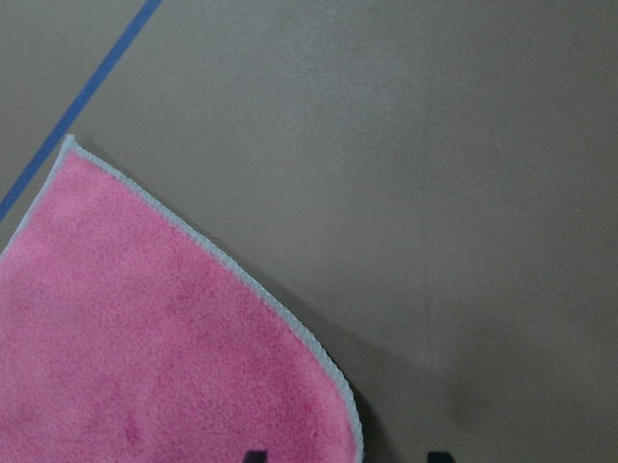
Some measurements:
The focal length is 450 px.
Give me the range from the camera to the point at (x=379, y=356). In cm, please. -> 18
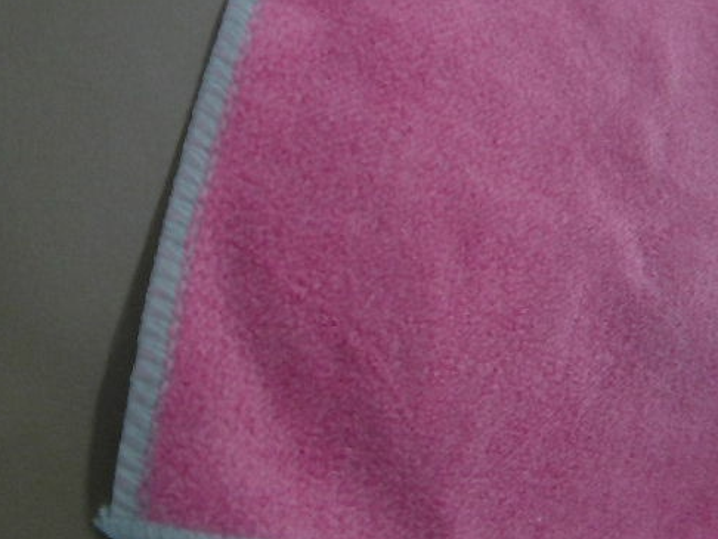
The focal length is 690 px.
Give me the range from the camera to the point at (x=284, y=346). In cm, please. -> 16
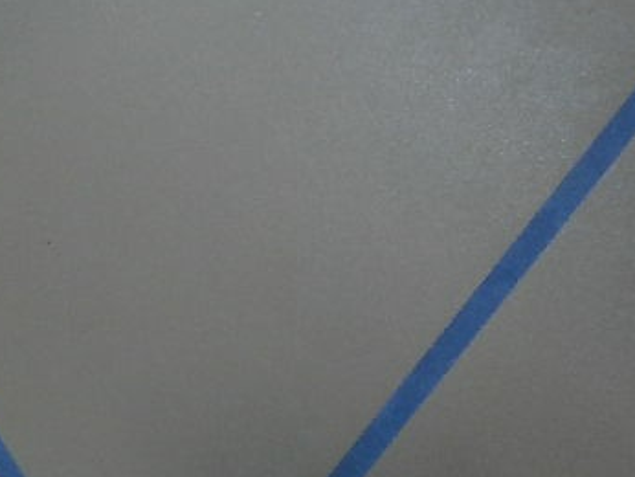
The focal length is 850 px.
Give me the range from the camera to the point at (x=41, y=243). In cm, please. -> 40
